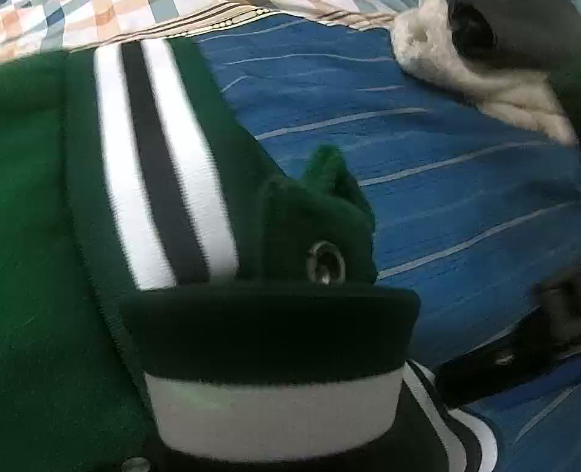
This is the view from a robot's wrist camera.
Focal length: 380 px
- Which one is closer up, pixel x=467, y=80 or pixel x=436, y=233?
- Pixel x=436, y=233.
- I need the actual distance from pixel x=482, y=53 to pixel x=436, y=233, not the on-screen one.
- ~229 mm.
- Depth of pixel x=549, y=197 from the viewer?
- ~318 mm.
- Can you see whether pixel x=312, y=100 or pixel x=417, y=190 is farther from the camera?
- Pixel x=312, y=100.
